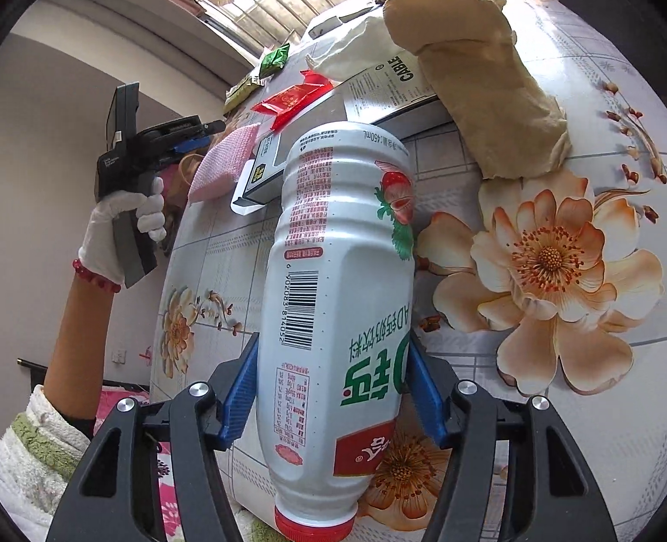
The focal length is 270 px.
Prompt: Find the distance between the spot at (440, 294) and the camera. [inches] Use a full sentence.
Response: The distance between the lens and the spot at (440, 294) is 4.7 in.

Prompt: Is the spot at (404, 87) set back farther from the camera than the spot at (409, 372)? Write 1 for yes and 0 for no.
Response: 1

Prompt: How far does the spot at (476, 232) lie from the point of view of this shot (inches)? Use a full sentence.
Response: The z-distance from the camera to the spot at (476, 232) is 4.6 in.

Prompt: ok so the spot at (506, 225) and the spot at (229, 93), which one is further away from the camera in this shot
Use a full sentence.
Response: Of the spot at (506, 225) and the spot at (229, 93), the one sitting further away is the spot at (229, 93).

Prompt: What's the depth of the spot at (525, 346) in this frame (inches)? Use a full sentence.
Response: The range from the camera to the spot at (525, 346) is 3.5 in.

